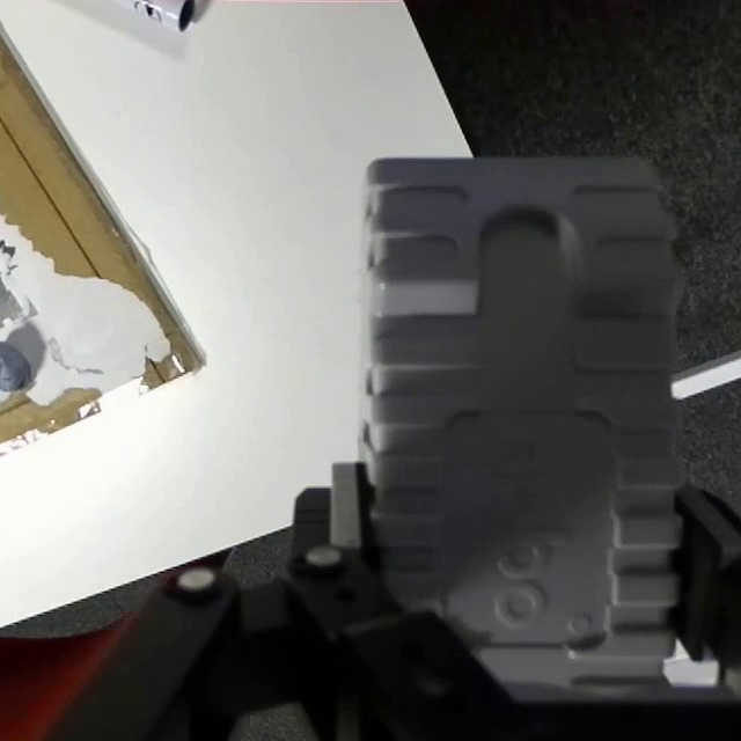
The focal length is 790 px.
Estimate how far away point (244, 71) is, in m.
0.40
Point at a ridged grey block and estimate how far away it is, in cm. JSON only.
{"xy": [523, 287], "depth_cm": 13.9}
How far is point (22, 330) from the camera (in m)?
0.49
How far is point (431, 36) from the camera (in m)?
1.04
